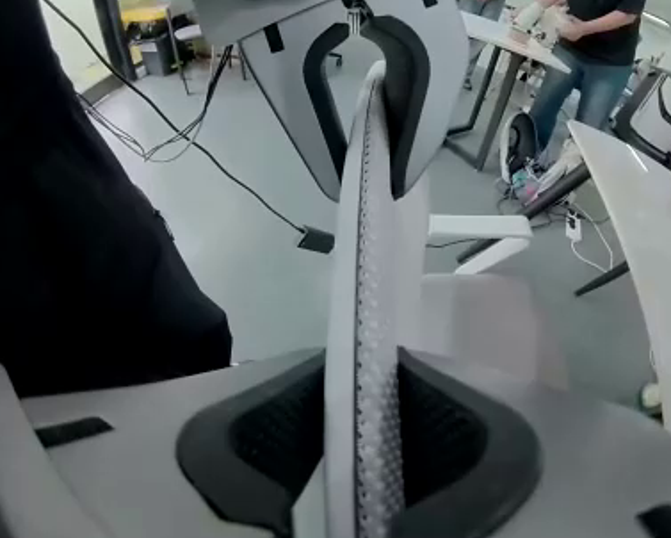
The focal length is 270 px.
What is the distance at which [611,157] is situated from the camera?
372 millimetres

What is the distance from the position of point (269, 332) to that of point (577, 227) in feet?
5.777

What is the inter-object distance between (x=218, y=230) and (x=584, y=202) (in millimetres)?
2227

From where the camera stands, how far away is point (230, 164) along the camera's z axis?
51.62 inches

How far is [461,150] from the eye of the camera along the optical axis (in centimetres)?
141.2

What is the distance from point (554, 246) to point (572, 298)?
12.01 inches

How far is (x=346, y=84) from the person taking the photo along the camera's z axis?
5.970ft

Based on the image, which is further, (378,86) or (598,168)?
(598,168)

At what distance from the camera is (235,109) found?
1.541 metres

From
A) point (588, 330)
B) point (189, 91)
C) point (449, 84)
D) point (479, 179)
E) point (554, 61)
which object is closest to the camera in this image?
point (449, 84)

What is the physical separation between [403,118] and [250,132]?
1590mm

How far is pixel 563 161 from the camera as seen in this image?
3.273 ft

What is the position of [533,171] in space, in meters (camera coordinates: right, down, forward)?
(1.117, -0.517, 1.207)

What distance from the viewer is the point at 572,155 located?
0.970m

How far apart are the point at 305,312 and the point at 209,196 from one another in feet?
2.383

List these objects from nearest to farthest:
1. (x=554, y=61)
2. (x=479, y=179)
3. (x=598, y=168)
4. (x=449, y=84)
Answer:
(x=449, y=84), (x=598, y=168), (x=554, y=61), (x=479, y=179)

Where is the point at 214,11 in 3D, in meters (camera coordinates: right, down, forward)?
(-0.058, -0.109, 0.082)

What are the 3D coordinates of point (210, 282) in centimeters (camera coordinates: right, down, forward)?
(-48.5, 6.1, 103.0)

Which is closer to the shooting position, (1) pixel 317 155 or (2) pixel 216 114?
(1) pixel 317 155

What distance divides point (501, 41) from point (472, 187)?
76.8cm

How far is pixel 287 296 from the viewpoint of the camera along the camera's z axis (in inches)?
40.45

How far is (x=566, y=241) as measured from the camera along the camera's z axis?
46.99 inches

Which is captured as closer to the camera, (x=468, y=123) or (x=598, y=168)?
(x=598, y=168)
